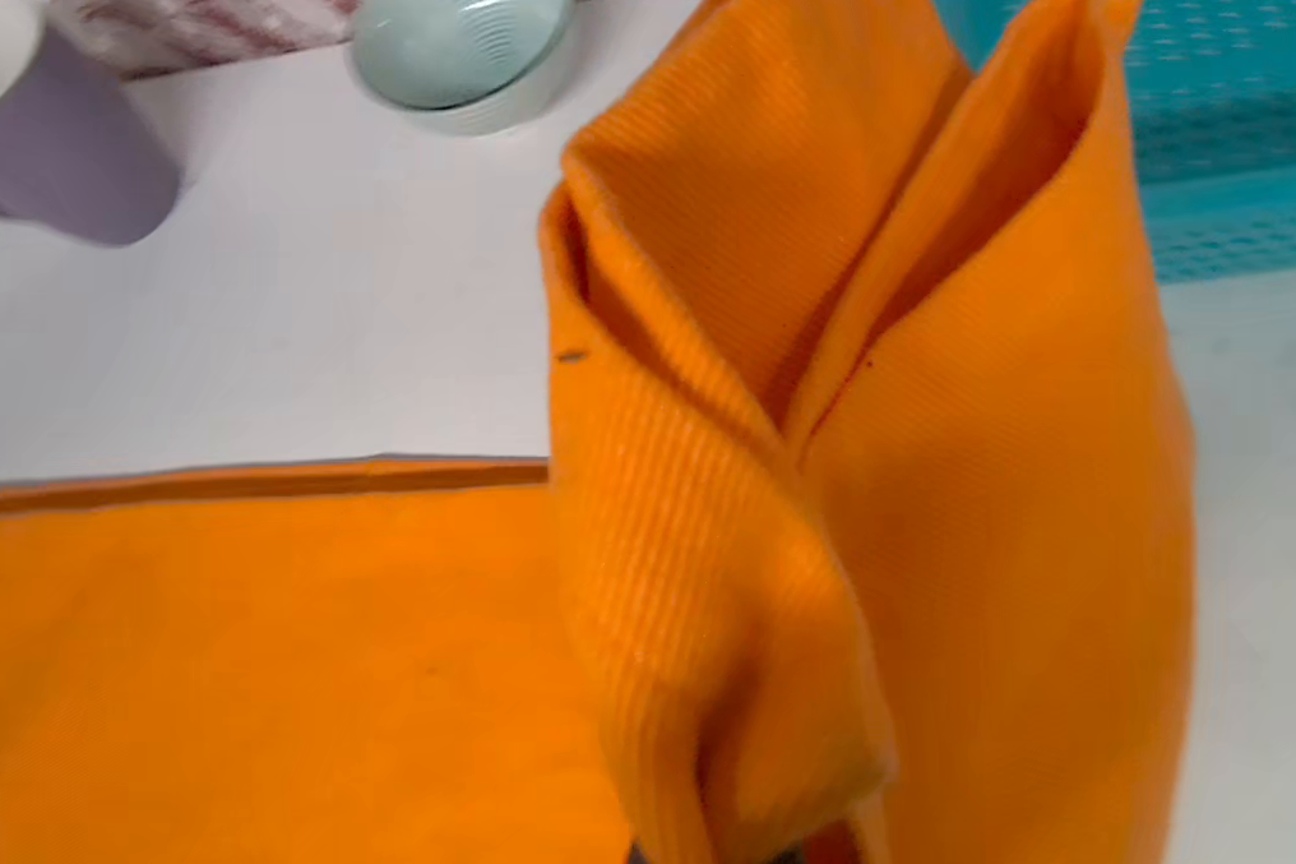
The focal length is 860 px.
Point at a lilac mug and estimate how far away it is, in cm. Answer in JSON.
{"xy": [32, 116], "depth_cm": 38.9}
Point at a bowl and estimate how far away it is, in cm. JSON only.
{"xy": [466, 15], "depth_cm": 45.5}
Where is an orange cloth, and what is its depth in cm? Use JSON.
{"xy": [75, 802], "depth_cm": 33.3}
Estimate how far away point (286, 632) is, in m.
0.346
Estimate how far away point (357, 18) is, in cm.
42.2
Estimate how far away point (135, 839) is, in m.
0.323
